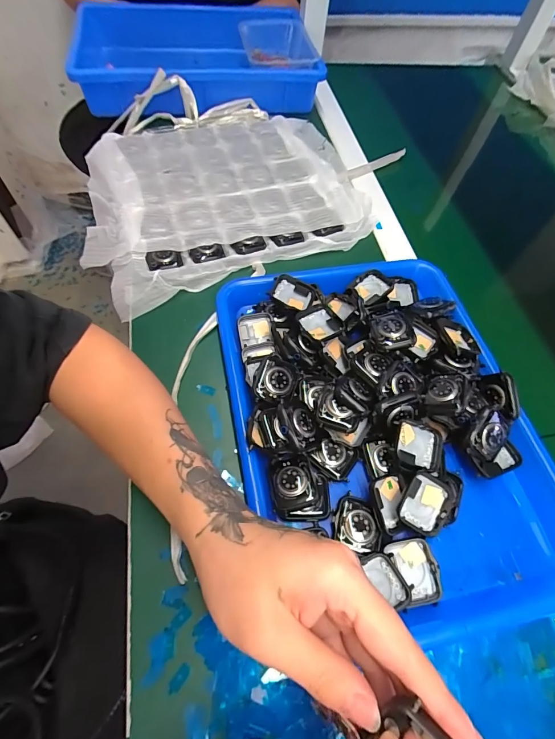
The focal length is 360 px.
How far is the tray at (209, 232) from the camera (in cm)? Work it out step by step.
Edges: (80, 261), (345, 175)
Real span ~ 36.9 cm
Span in the image = sqrt((345 - 80)**2 + (261 - 175)**2) = 279 px
Distance = focal length * real span / span in the image = 360 * 36.9 / 279 = 47.6 cm
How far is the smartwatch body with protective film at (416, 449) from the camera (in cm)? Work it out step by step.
Edges: (415, 422), (415, 469)
Real span ~ 3.9 cm
Span in the image = 469 - 422 = 47 px
Distance = focal length * real span / span in the image = 360 * 3.9 / 47 = 29.9 cm
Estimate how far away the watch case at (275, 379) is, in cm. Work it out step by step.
Edges: (275, 355), (275, 402)
Real span ~ 4.1 cm
Span in the image = 402 - 355 = 47 px
Distance = focal length * real span / span in the image = 360 * 4.1 / 47 = 31.4 cm
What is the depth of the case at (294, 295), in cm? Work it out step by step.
Edges: (275, 281), (318, 299)
Real span ~ 4.7 cm
Span in the image = sqrt((318 - 275)**2 + (299 - 281)**2) = 47 px
Distance = focal length * real span / span in the image = 360 * 4.7 / 47 = 36.0 cm
